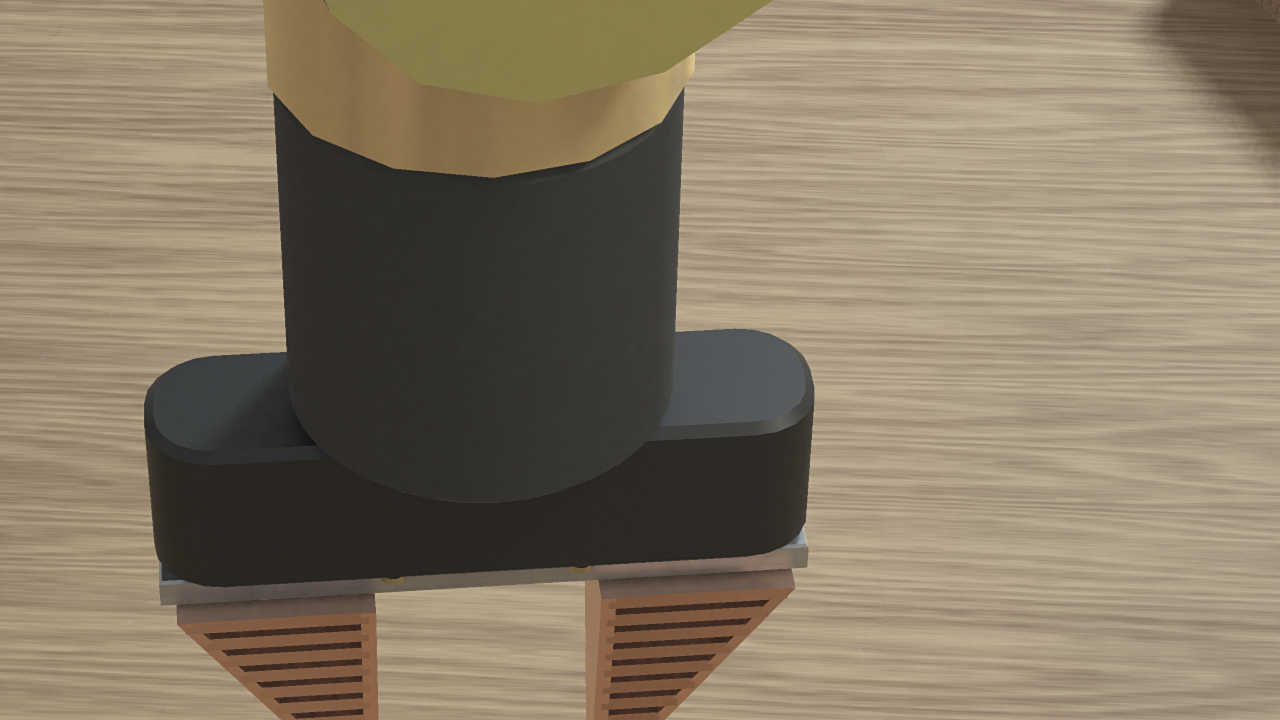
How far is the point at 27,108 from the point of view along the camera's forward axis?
4.499 feet

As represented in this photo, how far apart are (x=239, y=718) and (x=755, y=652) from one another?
17.2 centimetres

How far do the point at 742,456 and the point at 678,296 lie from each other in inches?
26.63

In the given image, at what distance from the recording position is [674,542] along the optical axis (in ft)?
2.035

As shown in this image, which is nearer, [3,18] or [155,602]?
[155,602]

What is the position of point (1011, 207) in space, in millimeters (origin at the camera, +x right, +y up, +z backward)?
(143, 59, -1324)

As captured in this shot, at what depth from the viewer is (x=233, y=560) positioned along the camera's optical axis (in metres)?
0.611

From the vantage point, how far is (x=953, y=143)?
4.441 feet

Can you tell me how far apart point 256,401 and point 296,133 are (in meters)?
0.069

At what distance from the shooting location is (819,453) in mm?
1220

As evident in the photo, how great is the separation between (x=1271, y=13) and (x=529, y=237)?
3.010ft

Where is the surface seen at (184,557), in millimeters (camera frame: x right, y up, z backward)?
(-81, -35, -612)

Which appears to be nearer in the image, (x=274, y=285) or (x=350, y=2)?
(x=350, y=2)

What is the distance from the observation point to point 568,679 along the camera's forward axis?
113.9 cm

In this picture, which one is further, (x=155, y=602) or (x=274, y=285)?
(x=274, y=285)

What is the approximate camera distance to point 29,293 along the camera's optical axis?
128.6cm

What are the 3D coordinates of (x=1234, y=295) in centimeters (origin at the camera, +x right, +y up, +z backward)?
(22.1, 2.4, -128.5)

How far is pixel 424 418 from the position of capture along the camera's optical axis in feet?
1.882

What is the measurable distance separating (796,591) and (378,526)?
570mm

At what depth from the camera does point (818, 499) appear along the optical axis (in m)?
1.203

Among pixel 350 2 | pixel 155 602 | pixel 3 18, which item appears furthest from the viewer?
pixel 3 18

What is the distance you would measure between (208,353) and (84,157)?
0.130 metres

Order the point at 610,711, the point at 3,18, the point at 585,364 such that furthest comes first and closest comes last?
the point at 3,18 > the point at 610,711 > the point at 585,364
